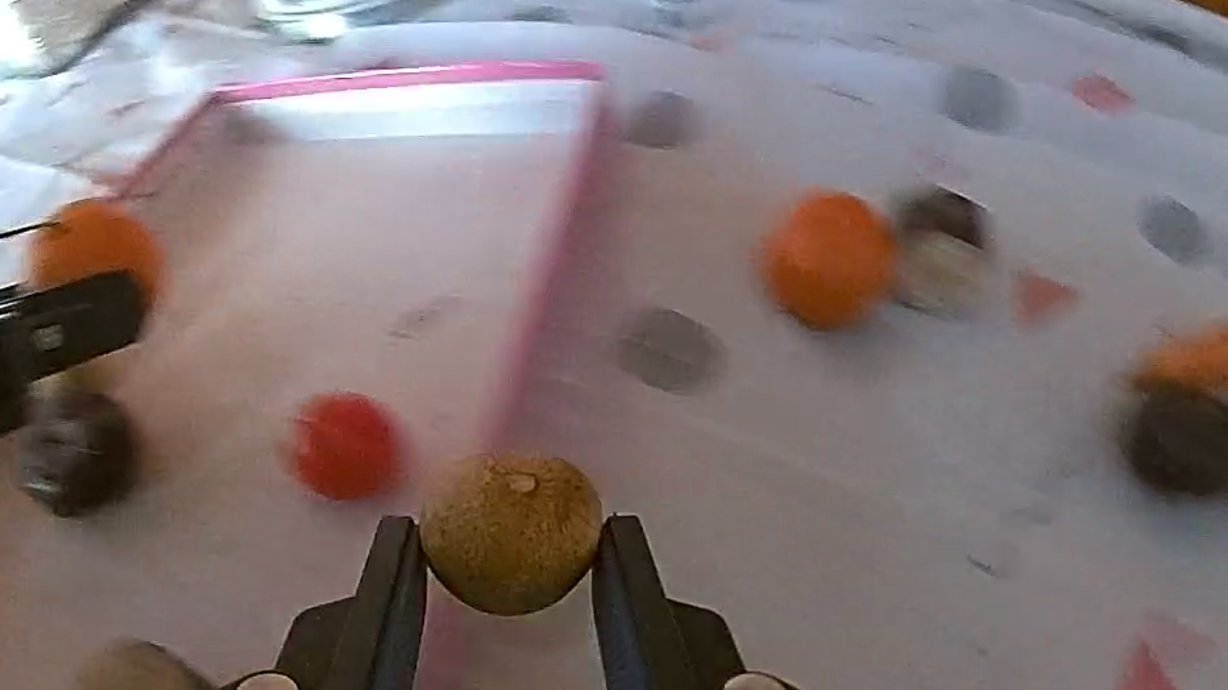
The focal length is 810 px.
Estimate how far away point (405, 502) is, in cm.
20.8
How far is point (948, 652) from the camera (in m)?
0.156
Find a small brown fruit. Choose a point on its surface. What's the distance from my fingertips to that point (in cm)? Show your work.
Where the fingertips would meet: at (513, 546), depth ≈ 12.9 cm
Small brown fruit: at (513, 533), depth ≈ 11.0 cm
Forward = object depth - fingertip depth = 11.0 - 12.9 = -1.9 cm
Right of the fingertips ≈ 0.0 cm
Down from the fingertips ≈ -0.7 cm
Distance = √(forward² + right² + down²) = √((-1.9)² + 0.0² + (-0.7)²) = 2.0 cm
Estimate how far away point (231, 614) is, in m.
0.190
